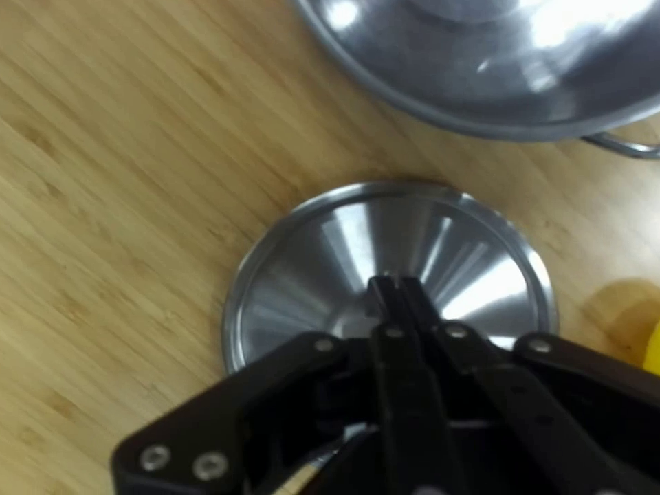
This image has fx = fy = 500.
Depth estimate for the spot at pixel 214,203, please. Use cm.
17 centimeters

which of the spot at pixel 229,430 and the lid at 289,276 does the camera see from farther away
The lid at 289,276

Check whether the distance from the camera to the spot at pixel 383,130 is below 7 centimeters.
No

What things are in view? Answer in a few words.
Metal lid, metal pan, yellow object, wooden surface, black gripper

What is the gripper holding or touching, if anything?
The gripper's fingers are over the middle of the metal lid and may be gripping its handle, but it's hard to tell.

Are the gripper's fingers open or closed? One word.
Closed

